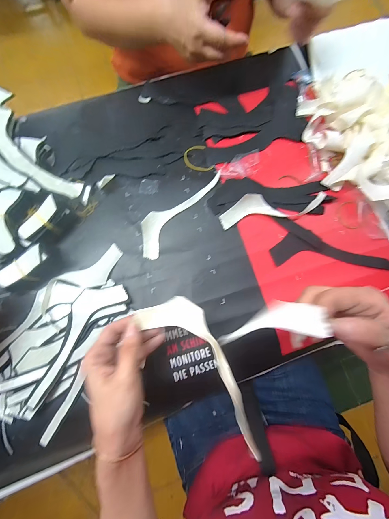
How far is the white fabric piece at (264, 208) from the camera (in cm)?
34.7
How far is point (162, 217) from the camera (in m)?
0.35
